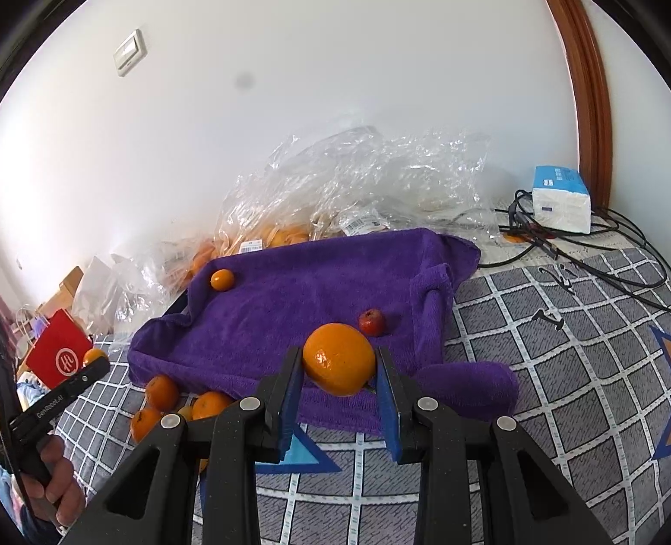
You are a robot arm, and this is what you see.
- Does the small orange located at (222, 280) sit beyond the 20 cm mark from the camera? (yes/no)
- yes
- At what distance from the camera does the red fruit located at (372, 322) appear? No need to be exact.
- ~21 cm
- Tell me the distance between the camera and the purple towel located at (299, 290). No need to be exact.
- ~31 cm
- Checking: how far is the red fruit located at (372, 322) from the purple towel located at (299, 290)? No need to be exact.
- ~12 cm
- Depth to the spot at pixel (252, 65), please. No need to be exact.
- ~33 cm
